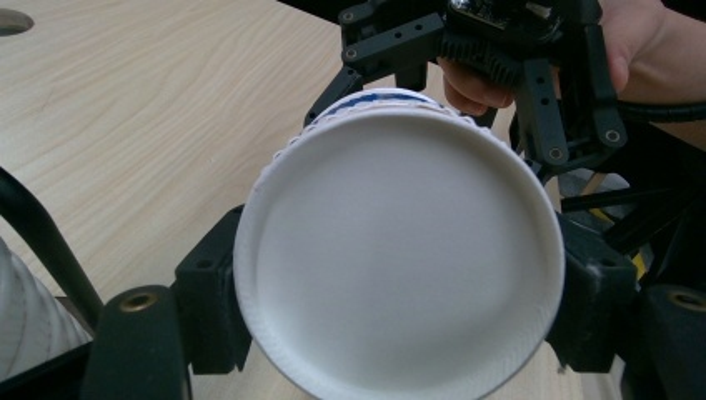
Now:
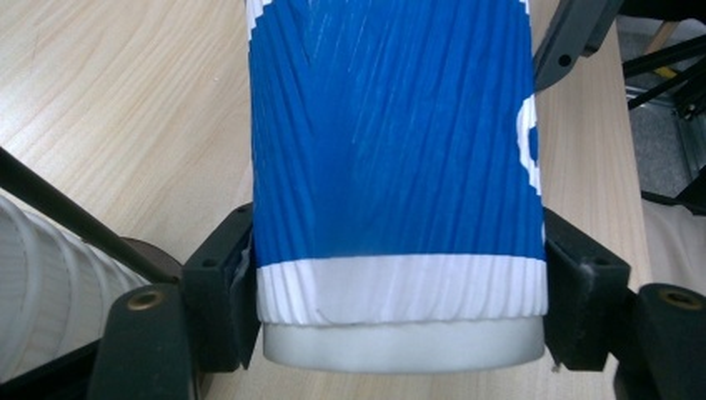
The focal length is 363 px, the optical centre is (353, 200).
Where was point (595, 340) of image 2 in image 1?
on the gripper
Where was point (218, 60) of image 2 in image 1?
[218, 144]
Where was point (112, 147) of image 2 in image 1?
[97, 206]
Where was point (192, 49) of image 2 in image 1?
[196, 129]
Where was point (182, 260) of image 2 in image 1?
hidden
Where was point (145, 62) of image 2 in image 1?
[149, 133]
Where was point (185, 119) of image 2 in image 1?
[176, 191]
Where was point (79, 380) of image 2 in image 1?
on the gripper
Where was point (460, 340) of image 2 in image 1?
out of view
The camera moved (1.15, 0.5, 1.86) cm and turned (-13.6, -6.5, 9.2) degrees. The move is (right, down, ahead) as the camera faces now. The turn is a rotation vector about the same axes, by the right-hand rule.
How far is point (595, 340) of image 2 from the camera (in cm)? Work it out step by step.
In image 1: it moves with the camera, so can't triangulate
Depth by eye ~ 6.4 cm
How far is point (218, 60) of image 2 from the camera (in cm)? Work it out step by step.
In image 1: (218, 144)
Lens distortion: small
Corrected for the turn = (218, 144) rotated by (13.6, 6.5, -9.2) degrees = (242, 75)
Shift in x = 242 - 218 = 24 px
Pixels from centre = 242 - 353 = -111 px
Depth = (focal length * move right - pixels from centre * move ahead) / shift = (363 * 1.15 - (-111) * 1.86) / 24 = (417.45 - (-206.46)) / 24 = 623.91 / 24 = 26.0 cm
